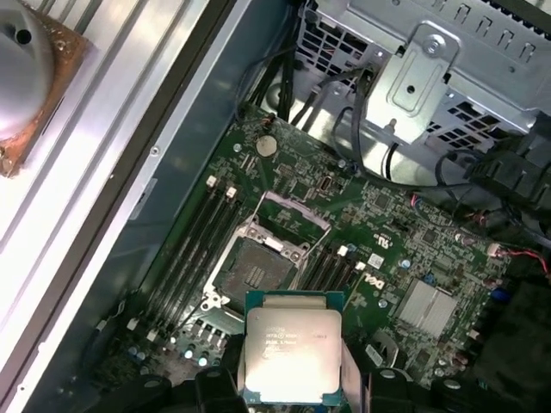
Operator: So how far is the open socket located at <256, 272> from the point at <126, 51>, in centimetres? Just the number.
Robot: 25.9
Operator: What's the distance to the cpu located at <290, 348> from the camera position, in centimetres? Just the number.
Robot: 15.1
Operator: Tell me the distance between the cpu located at <290, 348> and the point at <282, 39>. (Unit: centimetres) Just the number.
Robot: 28.5
Operator: Which is further off, the point at <547, 194> or the point at <408, 192>?
Robot: point at <408, 192>
